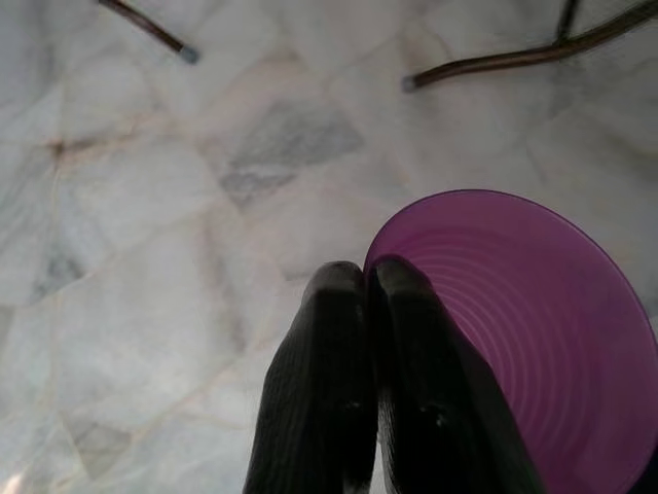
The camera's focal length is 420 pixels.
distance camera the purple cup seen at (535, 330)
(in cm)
~12.3 cm.
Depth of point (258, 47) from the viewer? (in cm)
~82.6 cm.
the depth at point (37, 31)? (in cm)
~89.7 cm.
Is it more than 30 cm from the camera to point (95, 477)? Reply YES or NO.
YES.
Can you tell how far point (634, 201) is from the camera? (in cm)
~78.4 cm.
